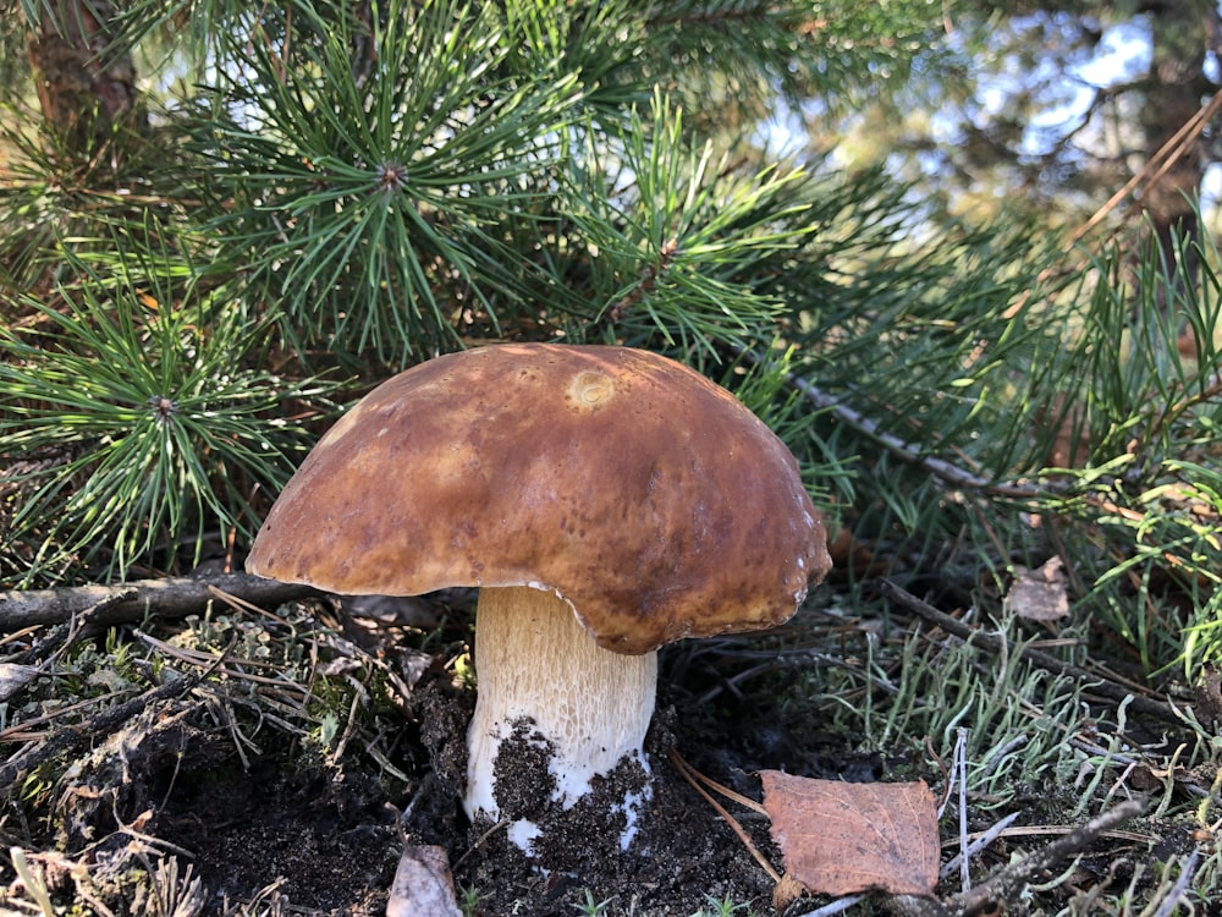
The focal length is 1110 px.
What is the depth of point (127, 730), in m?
0.26
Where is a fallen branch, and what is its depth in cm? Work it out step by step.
Location: (1030, 654)
Edges: (879, 586), (1182, 720)
Span in pixels = √((1182 − 879)² + (720 − 586)²) = 331 px
Physical span ≈ 9.9 cm
Depth = focal length × physical span ÷ span in pixels = 1110 × 9.9 ÷ 331 = 33.2 cm
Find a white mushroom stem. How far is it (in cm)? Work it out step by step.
Location: (552, 695)
Edges: (499, 589), (589, 788)
Span in pixels = √((589 − 499)² + (788 − 589)²) = 218 px
Physical span ≈ 5.5 cm
Depth = focal length × physical span ÷ span in pixels = 1110 × 5.5 ÷ 218 = 28.0 cm
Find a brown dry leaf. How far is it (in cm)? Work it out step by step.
Location: (854, 834)
Edges: (764, 807), (940, 856)
Span in pixels = √((940 − 764)² + (856 − 807)²) = 183 px
Physical span ≈ 4.1 cm
Depth = focal length × physical span ÷ span in pixels = 1110 × 4.1 ÷ 183 = 24.9 cm
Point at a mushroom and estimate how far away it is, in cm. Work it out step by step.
Location: (554, 539)
Edges: (285, 490), (818, 578)
Span in pixels = √((818 − 285)² + (578 − 490)²) = 540 px
Physical span ≈ 12.0 cm
Depth = focal length × physical span ÷ span in pixels = 1110 × 12.0 ÷ 540 = 24.7 cm
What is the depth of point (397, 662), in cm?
32.1
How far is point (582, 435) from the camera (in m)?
0.24
